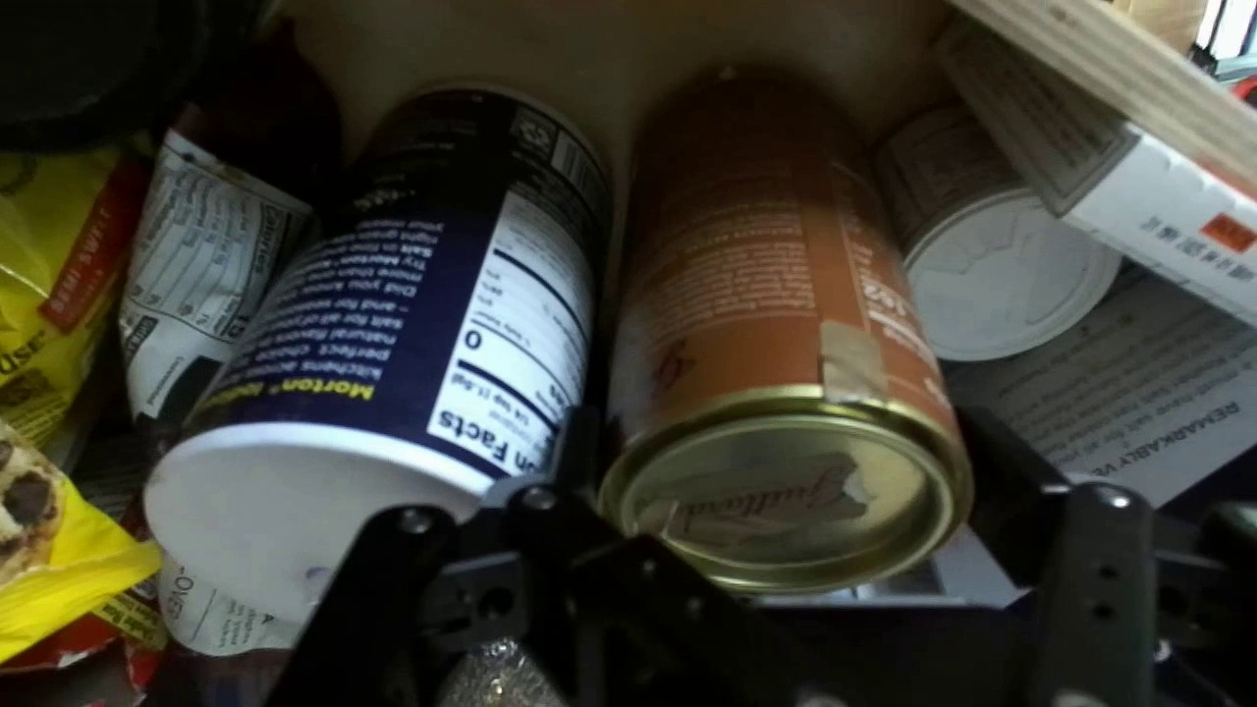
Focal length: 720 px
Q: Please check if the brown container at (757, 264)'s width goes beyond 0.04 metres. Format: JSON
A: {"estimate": true}
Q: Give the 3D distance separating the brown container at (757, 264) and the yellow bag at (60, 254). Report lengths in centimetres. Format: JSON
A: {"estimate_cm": 15.1}
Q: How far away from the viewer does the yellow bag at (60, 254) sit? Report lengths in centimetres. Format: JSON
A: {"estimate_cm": 15.7}
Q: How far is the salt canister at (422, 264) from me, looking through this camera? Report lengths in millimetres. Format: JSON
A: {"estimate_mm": 158}
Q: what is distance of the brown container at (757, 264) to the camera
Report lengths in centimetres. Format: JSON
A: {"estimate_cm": 15.0}
